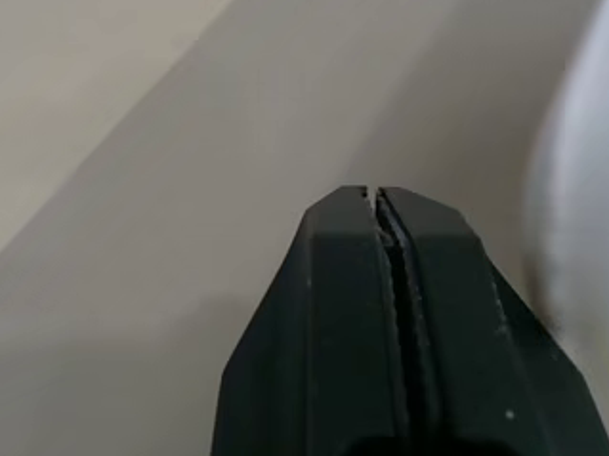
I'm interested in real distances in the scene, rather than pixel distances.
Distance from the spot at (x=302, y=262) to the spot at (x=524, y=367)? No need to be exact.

2 centimeters

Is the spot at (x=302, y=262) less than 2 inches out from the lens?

No

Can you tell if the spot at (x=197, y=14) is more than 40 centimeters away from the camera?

No

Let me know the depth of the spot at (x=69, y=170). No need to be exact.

20 centimeters

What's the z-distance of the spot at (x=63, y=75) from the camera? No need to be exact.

23 centimeters

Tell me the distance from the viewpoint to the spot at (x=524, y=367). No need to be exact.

6 centimeters

